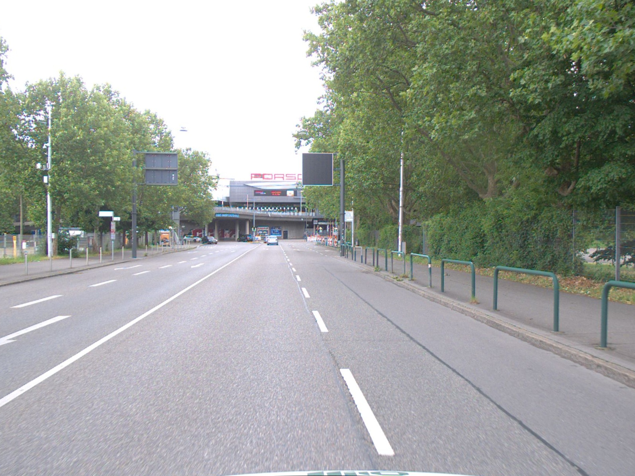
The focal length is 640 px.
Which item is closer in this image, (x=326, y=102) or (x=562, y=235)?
(x=562, y=235)

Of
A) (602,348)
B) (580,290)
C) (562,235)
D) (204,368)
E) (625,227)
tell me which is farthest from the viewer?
(562,235)

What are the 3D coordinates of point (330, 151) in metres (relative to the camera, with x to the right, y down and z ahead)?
(1.07, -6.97, 53.89)

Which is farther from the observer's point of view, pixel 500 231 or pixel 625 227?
pixel 500 231

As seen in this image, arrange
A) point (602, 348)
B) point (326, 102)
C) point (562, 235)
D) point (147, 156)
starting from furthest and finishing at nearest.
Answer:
point (326, 102), point (147, 156), point (562, 235), point (602, 348)

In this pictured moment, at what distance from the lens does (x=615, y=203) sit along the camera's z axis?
17819mm

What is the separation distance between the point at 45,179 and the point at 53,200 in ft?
4.61

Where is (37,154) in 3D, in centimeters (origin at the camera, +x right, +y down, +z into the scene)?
(-2212, -625, 5084)

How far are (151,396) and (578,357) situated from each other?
547 cm

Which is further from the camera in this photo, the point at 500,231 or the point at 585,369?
the point at 500,231

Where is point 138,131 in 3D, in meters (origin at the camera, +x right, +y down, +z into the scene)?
(-14.60, -8.23, 52.29)

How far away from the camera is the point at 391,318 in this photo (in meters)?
12.3

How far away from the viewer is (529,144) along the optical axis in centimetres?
1897

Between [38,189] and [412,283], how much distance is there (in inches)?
1178

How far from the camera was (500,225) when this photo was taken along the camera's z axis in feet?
84.1

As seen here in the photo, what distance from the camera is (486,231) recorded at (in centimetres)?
2621

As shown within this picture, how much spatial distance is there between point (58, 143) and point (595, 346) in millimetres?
37327

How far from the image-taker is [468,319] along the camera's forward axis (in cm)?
1232

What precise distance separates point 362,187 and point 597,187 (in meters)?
39.2

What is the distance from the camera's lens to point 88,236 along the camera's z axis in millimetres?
53922

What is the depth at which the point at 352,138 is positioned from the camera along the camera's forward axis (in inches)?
1862

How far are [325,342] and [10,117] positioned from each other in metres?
20.7

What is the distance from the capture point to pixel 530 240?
74.8 ft
